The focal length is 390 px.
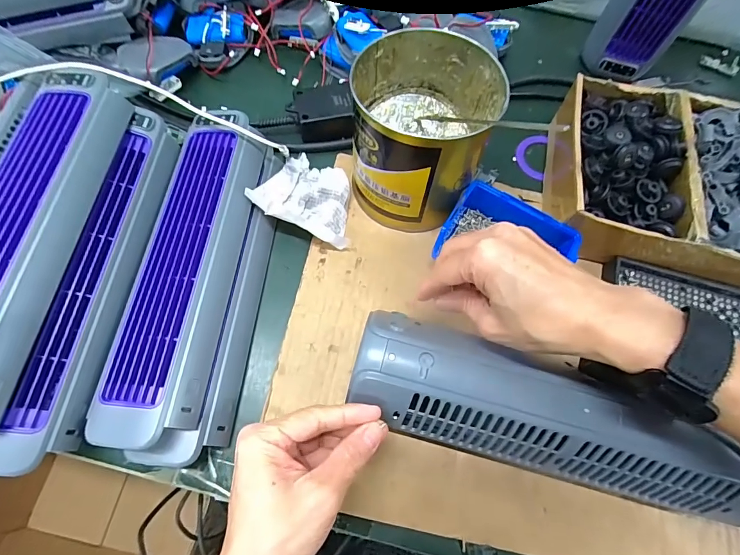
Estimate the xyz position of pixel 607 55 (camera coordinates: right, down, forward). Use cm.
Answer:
(27.7, -25.9, 45.8)

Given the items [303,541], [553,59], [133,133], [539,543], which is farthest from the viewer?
[553,59]

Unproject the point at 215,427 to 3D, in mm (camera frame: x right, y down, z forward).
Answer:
(-119, 115, 302)

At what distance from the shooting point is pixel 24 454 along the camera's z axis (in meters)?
0.266

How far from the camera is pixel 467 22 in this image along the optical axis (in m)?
0.431

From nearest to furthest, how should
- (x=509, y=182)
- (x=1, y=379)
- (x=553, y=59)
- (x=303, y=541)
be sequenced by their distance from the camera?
(x=303, y=541), (x=1, y=379), (x=509, y=182), (x=553, y=59)

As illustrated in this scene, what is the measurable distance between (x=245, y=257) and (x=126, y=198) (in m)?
0.109

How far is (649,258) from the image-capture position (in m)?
0.370

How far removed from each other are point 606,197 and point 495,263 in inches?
7.11

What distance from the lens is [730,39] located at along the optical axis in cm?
49.4

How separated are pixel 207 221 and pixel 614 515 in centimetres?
40.6

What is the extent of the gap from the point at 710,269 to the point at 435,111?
0.975 ft

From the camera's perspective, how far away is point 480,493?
31.0 cm

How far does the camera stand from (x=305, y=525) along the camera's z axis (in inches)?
8.43

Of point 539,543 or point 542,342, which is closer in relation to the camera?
point 542,342

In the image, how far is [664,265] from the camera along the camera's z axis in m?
0.368

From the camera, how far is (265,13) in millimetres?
459

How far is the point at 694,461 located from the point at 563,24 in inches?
20.34

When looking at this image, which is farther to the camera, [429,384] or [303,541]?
[429,384]

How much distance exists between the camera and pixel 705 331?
0.197 meters

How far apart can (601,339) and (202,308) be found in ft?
0.903

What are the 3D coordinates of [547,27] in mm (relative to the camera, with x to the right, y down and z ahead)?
(229, -323, 508)

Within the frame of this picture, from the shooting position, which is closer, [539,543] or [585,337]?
[585,337]
